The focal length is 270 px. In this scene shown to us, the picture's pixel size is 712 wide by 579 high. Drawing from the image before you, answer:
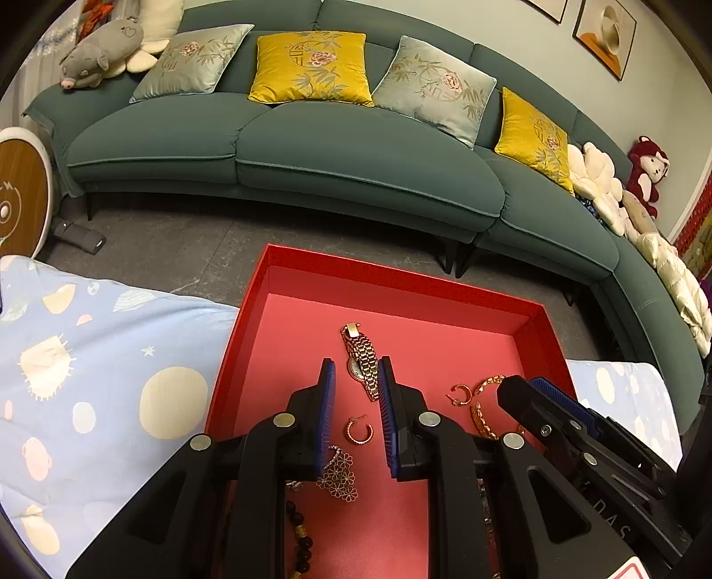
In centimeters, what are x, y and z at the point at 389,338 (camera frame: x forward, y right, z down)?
(21.1, 2.4, 3.0)

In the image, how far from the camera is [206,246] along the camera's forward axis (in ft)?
2.496

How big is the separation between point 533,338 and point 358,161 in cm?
52.8

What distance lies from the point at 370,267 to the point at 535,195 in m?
0.795

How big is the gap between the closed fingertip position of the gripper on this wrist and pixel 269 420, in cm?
5.9

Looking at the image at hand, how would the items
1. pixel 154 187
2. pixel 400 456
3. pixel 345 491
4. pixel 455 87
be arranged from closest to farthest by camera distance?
1. pixel 400 456
2. pixel 345 491
3. pixel 154 187
4. pixel 455 87

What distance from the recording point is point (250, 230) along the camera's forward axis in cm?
84.5

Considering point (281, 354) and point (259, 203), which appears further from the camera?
point (259, 203)

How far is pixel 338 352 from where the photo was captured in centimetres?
19.4

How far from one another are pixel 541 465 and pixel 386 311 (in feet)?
0.576

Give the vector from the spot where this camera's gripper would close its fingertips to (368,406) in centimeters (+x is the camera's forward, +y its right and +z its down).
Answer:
(4.3, 0.7, 3.6)

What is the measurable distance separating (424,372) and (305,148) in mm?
562

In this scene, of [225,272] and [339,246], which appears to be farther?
[339,246]

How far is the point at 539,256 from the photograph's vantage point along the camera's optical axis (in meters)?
0.766

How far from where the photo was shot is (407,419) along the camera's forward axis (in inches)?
3.15

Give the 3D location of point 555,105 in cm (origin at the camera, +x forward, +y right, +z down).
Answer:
(88.2, 103.0, -101.3)

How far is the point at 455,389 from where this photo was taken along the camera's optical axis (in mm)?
194

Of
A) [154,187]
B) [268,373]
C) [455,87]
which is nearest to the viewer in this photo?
[268,373]

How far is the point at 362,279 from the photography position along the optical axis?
7.82 inches

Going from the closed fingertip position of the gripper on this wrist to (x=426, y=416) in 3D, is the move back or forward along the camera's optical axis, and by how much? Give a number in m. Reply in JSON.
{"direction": "back", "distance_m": 0.052}

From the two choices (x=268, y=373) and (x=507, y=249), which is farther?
(x=507, y=249)

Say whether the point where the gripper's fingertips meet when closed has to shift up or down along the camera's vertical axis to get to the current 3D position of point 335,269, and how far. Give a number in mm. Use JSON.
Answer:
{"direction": "up", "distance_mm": 56}

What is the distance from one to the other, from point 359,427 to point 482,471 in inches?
4.41

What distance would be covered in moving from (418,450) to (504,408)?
0.077 metres

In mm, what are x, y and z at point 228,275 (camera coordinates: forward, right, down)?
(712, -360, -66)

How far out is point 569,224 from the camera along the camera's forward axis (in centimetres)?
68.9
